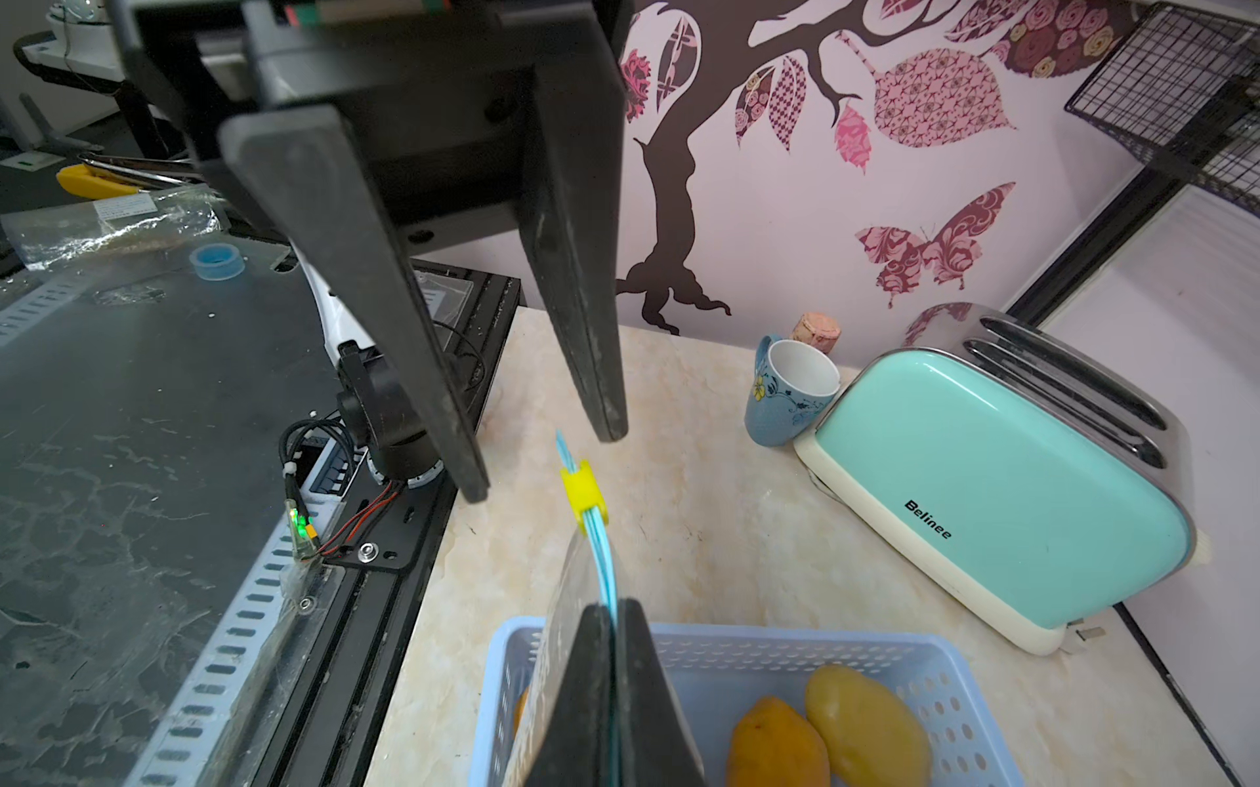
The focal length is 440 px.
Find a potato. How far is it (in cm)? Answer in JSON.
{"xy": [873, 733], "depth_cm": 30.6}
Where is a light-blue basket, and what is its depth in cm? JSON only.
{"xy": [728, 665], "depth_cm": 34.1}
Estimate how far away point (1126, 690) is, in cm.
41.1
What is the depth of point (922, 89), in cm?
47.6
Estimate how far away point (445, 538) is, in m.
0.40
